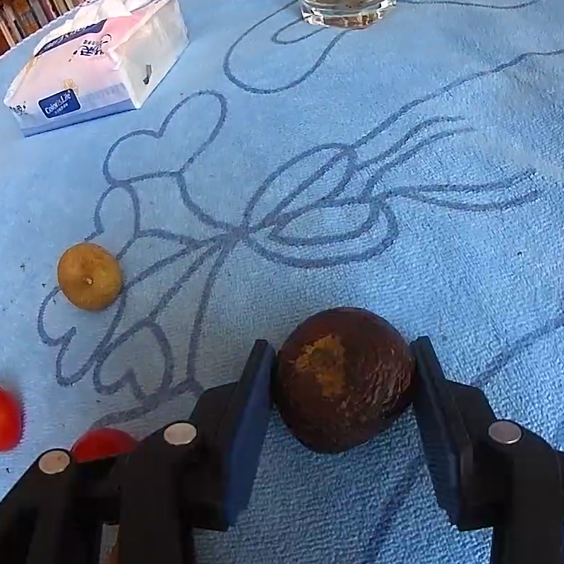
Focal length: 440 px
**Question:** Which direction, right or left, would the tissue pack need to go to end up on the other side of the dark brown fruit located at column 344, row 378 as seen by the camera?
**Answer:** right

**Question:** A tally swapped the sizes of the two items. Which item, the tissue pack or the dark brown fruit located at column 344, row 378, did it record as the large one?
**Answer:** the dark brown fruit

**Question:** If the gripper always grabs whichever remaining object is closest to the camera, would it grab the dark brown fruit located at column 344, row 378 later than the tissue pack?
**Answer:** no

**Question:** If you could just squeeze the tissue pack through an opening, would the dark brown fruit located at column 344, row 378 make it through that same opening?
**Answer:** yes

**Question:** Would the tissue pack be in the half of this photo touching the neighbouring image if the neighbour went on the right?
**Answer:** no

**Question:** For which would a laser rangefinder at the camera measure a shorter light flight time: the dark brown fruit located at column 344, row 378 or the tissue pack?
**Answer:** the dark brown fruit

